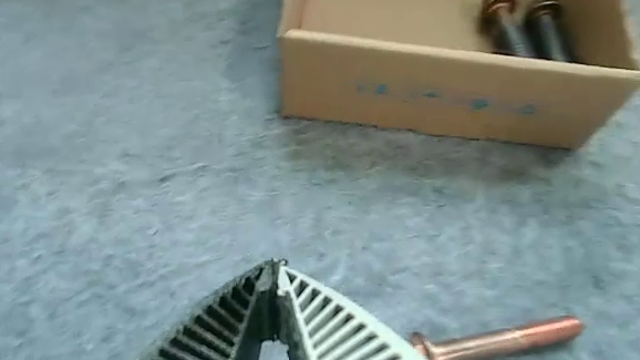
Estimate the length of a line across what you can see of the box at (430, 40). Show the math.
True size ≈ 15.4 cm
Edge pixels: (278, 40), (632, 40)
Size in the image = 632 - 278 = 354 px
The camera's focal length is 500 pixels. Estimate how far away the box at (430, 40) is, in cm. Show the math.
Depth = focal length · true size / size in the image = 500 · 15.4 / 354 = 21.8 cm
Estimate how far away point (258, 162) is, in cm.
23.4
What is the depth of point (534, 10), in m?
0.268
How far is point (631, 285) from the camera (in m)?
0.209
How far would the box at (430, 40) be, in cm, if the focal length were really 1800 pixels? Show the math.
Depth = focal length · true size / size in the image = 1800 · 15.4 / 354 = 78.3 cm
